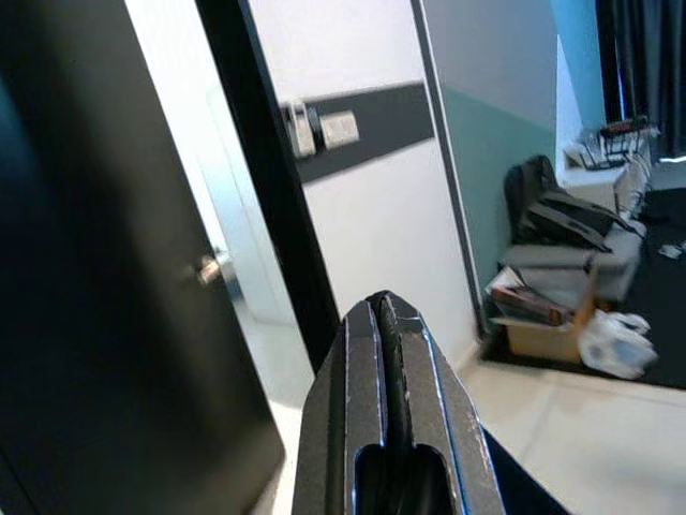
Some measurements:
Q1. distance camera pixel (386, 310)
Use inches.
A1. 3.6 in

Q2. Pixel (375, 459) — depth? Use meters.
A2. 0.067 m

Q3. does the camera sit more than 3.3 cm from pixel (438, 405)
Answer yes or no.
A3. yes

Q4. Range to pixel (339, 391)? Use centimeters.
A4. 7.4 cm

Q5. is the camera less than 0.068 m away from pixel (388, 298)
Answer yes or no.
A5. no

